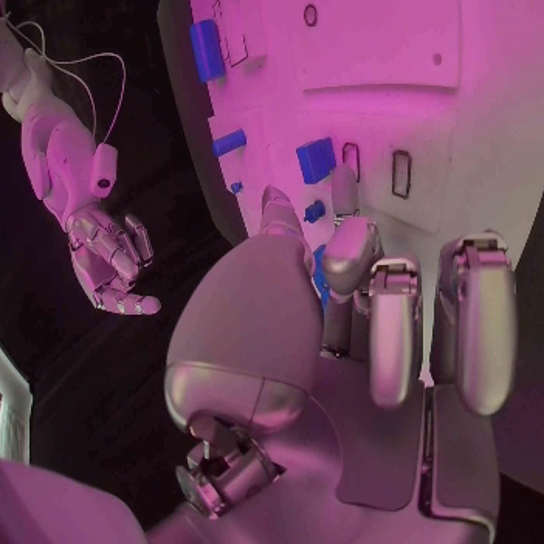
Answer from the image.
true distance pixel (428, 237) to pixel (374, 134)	6.6 cm
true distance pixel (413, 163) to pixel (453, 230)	4.3 cm
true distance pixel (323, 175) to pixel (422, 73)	8.2 cm
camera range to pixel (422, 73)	6.3 cm
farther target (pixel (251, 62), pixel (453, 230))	pixel (251, 62)
